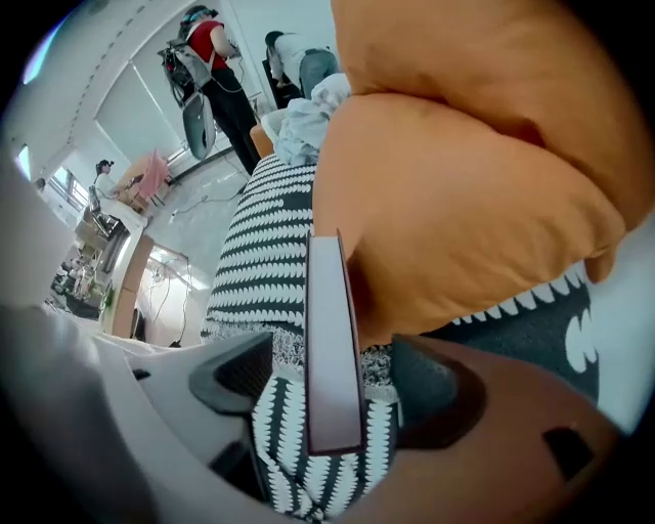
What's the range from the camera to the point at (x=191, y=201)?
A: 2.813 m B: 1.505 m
B
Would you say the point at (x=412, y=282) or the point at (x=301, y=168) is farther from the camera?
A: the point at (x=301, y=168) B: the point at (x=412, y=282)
A
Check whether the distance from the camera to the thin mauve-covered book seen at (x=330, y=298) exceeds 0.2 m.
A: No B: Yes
A
